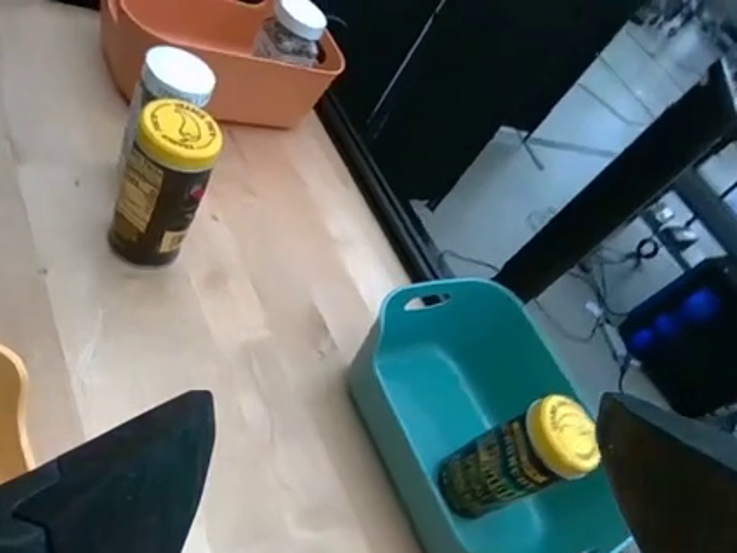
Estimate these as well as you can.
the white-lidded jar at (x=177, y=75) distance from the orange bin at (x=269, y=92) (cm): 16.4
required jaw opening for the yellow-lidded spice jar at (x=177, y=146) (cm): 4.8
camera-to-white-lidded jar at (x=177, y=75) distance (cm): 35.1
